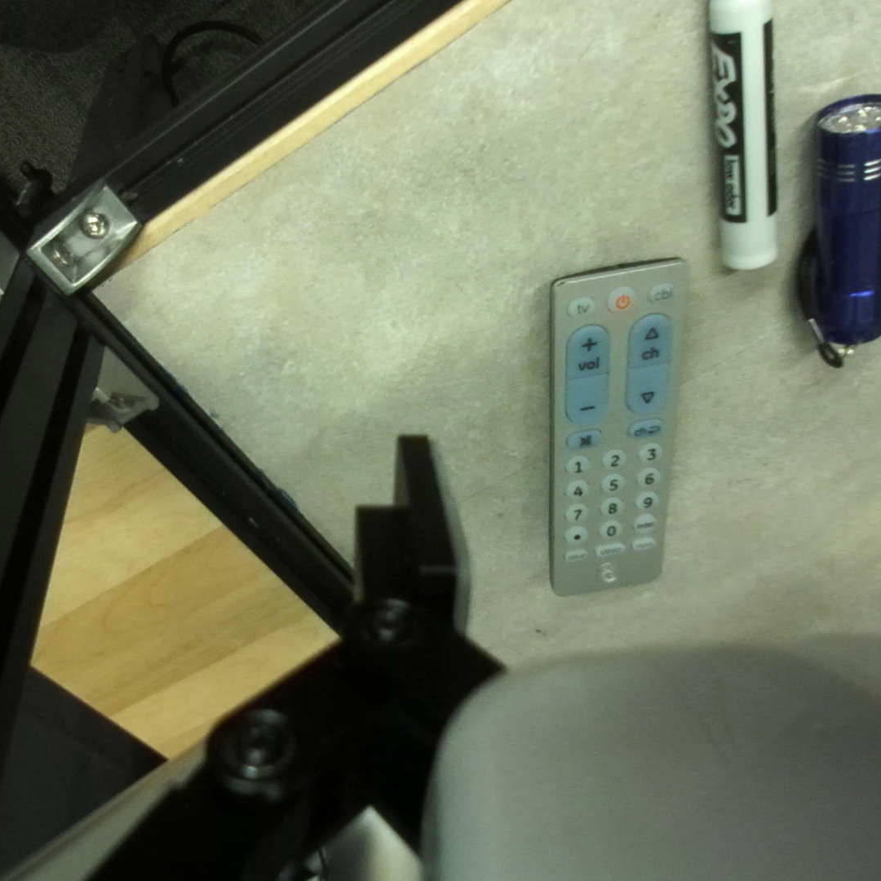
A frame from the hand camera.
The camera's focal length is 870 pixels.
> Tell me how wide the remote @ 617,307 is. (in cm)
4.8 cm, roughly.
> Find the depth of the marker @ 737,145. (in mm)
The depth is 281 mm.
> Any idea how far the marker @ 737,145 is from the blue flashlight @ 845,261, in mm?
Close to 65 mm.
